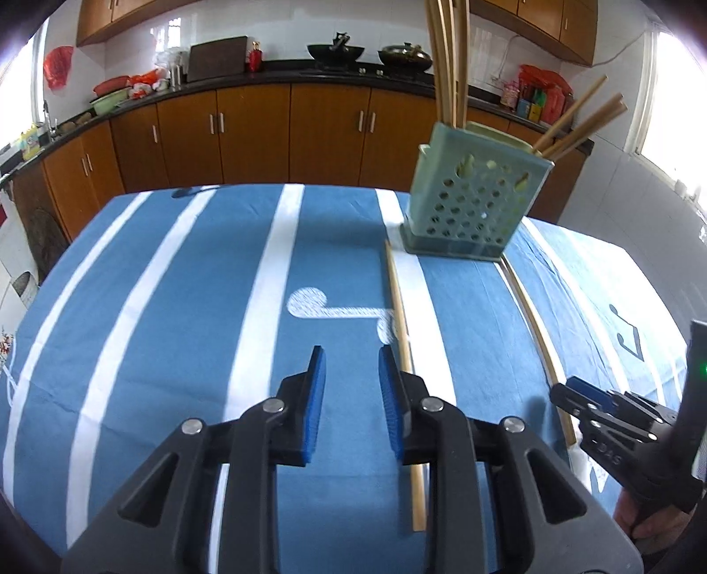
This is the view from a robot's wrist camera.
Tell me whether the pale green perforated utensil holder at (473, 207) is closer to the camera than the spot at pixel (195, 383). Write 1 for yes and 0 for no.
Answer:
0
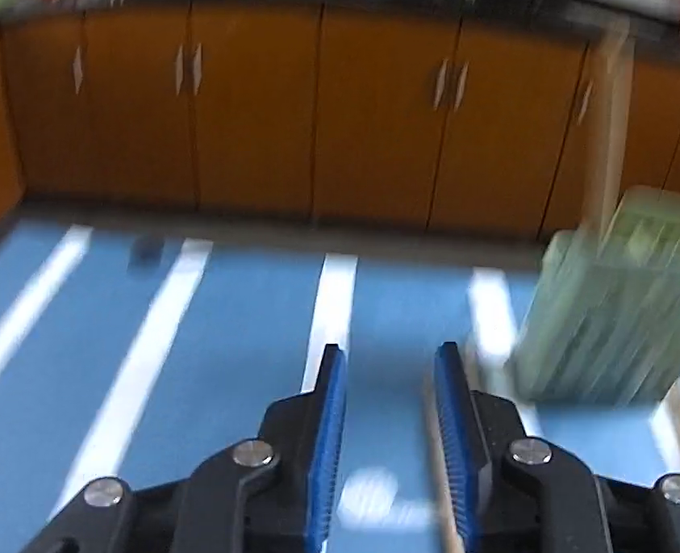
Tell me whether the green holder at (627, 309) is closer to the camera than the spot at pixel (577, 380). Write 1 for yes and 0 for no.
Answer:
1
